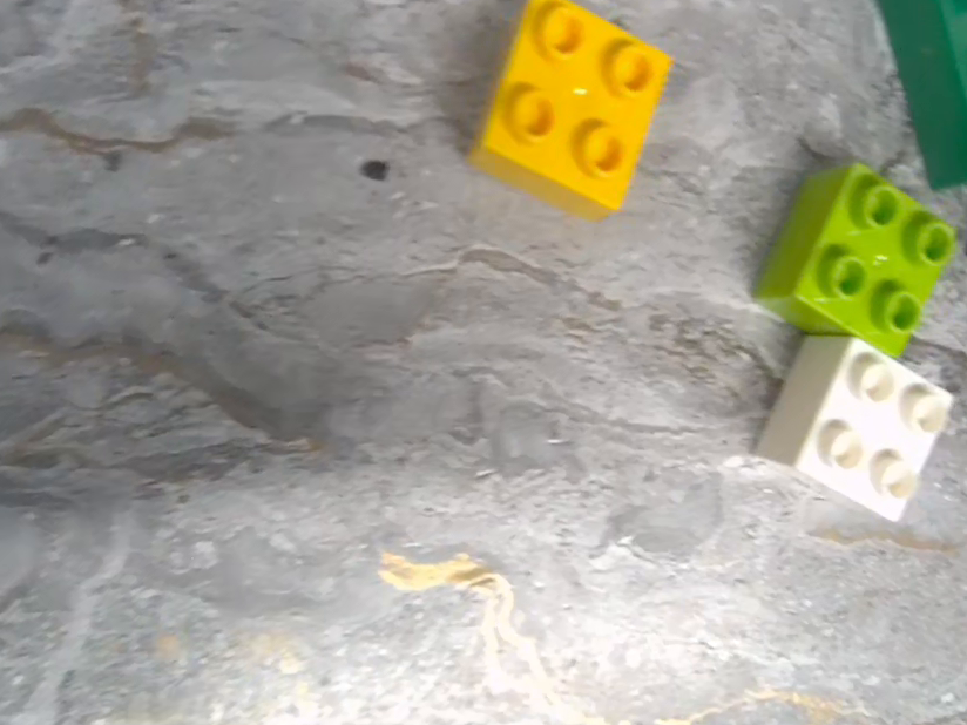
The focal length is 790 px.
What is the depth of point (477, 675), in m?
0.20
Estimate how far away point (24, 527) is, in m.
0.17
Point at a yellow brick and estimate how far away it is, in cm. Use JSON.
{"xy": [579, 87], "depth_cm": 16.0}
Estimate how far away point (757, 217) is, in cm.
19.5
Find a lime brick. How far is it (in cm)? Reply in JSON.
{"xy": [860, 253], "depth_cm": 17.9}
